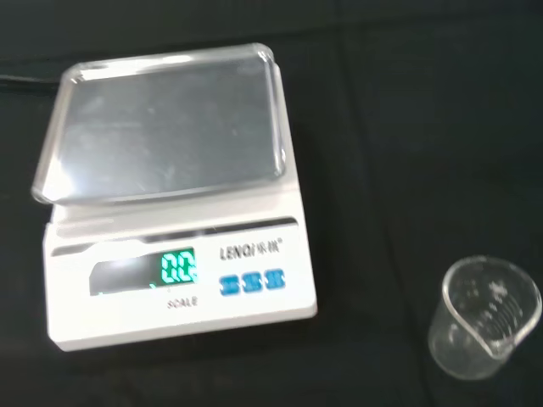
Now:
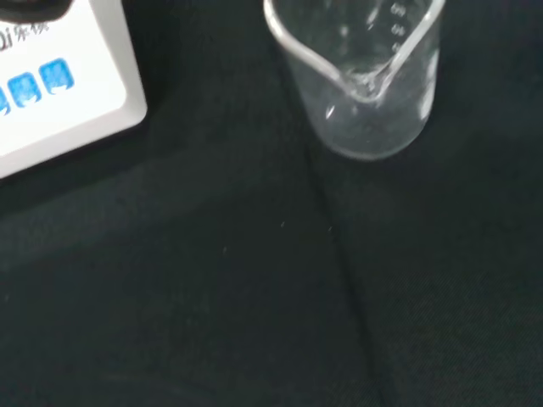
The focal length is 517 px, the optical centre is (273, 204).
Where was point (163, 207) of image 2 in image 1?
[321, 377]
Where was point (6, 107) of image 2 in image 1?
[237, 290]
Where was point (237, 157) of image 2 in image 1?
[374, 354]
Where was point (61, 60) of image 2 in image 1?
[280, 270]
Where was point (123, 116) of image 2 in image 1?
[306, 311]
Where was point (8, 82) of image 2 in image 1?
[243, 275]
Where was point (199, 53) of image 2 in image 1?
[351, 278]
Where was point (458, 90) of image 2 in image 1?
[519, 345]
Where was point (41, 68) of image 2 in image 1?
[266, 272]
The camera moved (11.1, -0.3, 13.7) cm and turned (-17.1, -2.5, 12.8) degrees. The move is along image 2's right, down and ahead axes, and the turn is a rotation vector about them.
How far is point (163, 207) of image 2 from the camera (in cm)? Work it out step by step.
In image 1: (321, 377)
Lens distortion: small
With the camera's turn undone = (321, 377) rotated by (17.1, 2.5, -12.8) degrees = (360, 202)
Disparity in x = 360 - 163 = 197 px
Pixels from centre = 360 - 273 = 87 px
Depth = (focal length · move right - pixels from centre · move ahead) / disparity = (517 · 11.1 - 87 · 13.7) / 197 = (5738.7 - 1191.9) / 197 = 4546.8 / 197 = 23.1 cm
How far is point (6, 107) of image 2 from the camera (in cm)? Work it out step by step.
In image 1: (237, 290)
Lens distortion: small
With the camera's turn undone = (237, 290) rotated by (17.1, 2.5, -12.8) degrees = (262, 139)
Disparity in x = 262 - 6 = 256 px
Pixels from centre = 262 - 273 = -11 px
Depth = (focal length · move right - pixels from centre · move ahead) / disparity = (517 · 11.1 - (-11) · 13.7) / 256 = (5738.7 - (-150.7)) / 256 = 5889.4 / 256 = 23.0 cm
